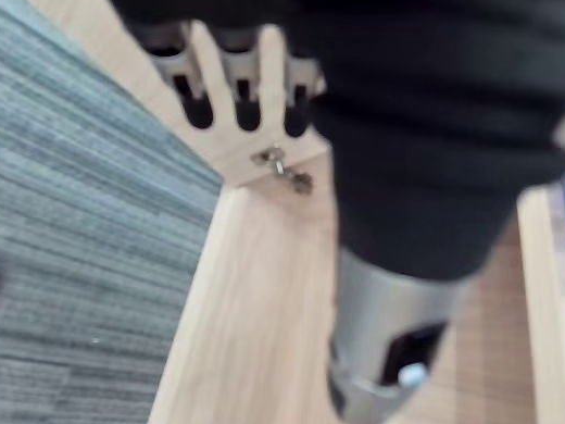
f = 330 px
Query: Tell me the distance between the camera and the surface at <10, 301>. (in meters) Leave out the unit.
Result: 0.357
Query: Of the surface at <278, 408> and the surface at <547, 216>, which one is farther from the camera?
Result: surface at <278, 408>
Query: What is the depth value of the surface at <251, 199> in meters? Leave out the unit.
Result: 0.528
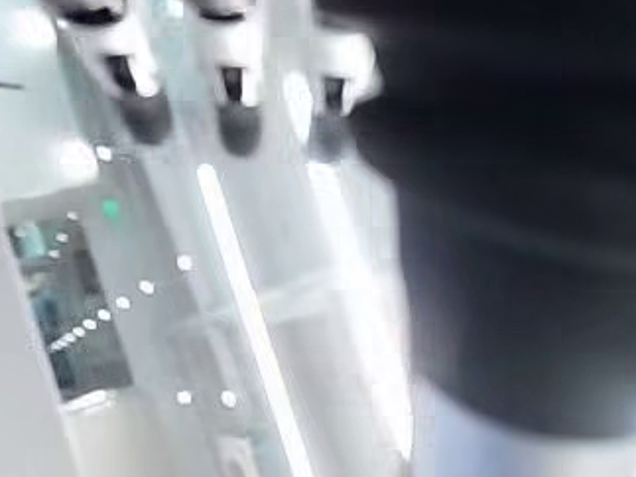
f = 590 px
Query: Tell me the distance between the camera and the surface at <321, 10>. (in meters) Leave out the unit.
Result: 0.056
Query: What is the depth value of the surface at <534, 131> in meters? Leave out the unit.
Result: 0.045
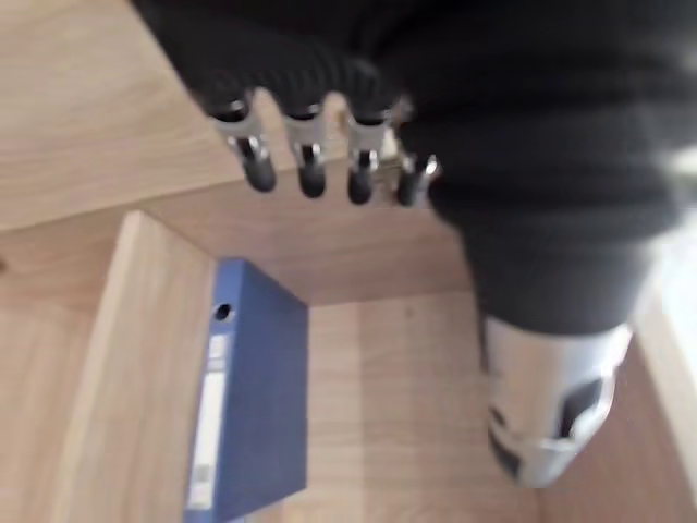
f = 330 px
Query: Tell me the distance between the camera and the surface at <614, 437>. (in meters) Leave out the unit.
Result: 0.213
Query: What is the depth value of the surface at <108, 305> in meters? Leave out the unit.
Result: 0.274
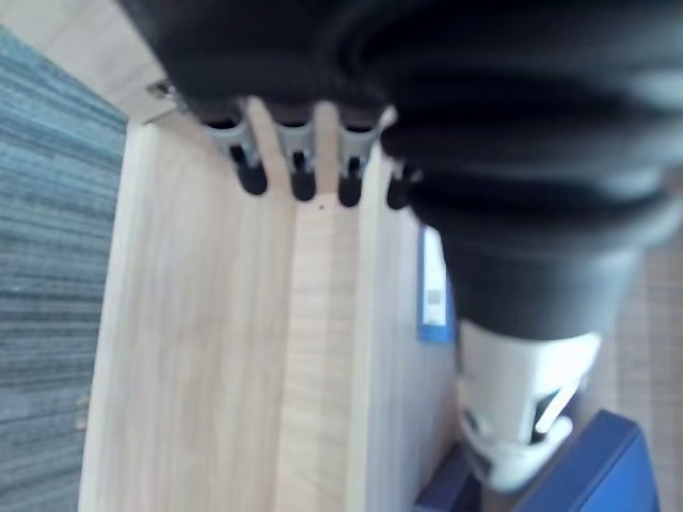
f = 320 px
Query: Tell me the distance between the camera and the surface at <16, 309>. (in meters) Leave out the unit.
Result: 0.397
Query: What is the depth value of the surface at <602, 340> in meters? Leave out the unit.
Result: 0.438
